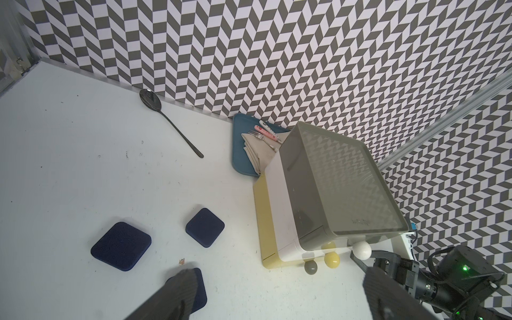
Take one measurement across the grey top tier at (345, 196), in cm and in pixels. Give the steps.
True span ≈ 19.3 cm
Edge pixels: (330, 131), (354, 235)
Span in the image = √((354 − 330)² + (235 − 131)²) = 107 px
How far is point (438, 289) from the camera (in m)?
0.334
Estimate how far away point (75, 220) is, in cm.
28.2
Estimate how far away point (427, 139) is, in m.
0.769
